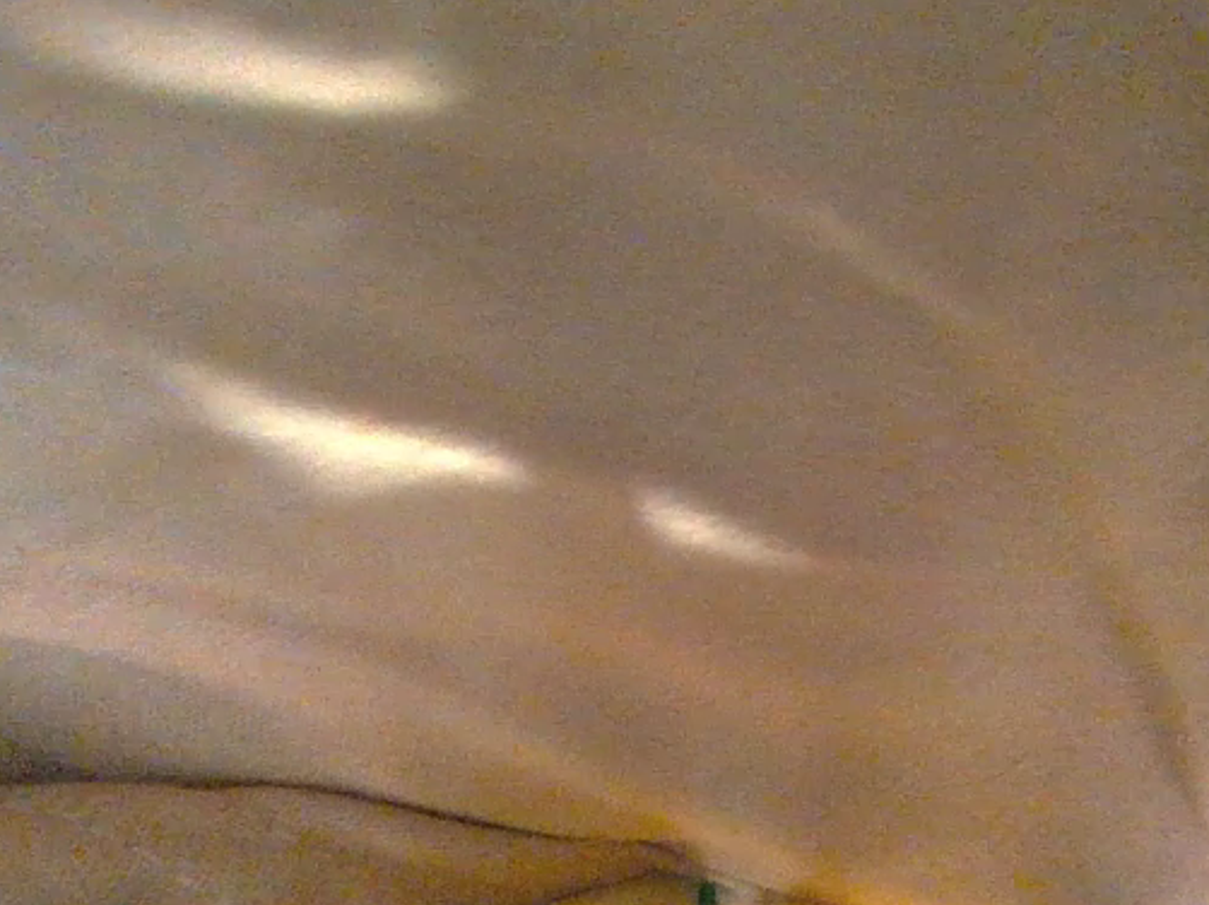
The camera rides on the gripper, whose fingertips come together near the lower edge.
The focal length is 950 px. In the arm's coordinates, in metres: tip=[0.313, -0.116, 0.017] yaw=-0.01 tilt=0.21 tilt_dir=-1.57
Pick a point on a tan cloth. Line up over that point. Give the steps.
Tan cloth: at (677, 456)
Spot straight below the gripper: (741, 902)
Gap right in the picture: about -0.004 m
Gap up in the picture: about 0.053 m
Picture right, in the arm's axes = (cos(yaw), sin(yaw)) = (cos(-0.01), sin(-0.01)) = (1.000, -0.010)
Picture up, in the arm's axes = (-sin(yaw), cos(yaw)) = (0.010, 1.000)
Move = gap right * picture right + gap up * picture up = -0.004 * (1.000, -0.010) + 0.053 * (0.010, 1.000) = (-0.003, 0.053) m
New position = tip + move = (0.313, -0.116) + (-0.003, 0.053) = (0.310, -0.063) m
Length of the move = sqrt((-0.003)^2 + 0.053^2) = 0.053 m
Lined up before the move (within 0.02 m)? 0.053 >= 0.02, so no
